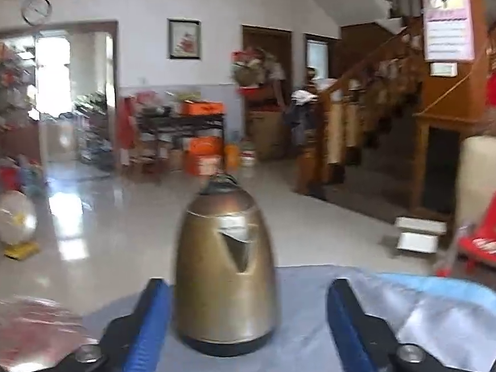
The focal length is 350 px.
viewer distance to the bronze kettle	43.1cm
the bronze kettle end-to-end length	24.9cm
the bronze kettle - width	13.0cm
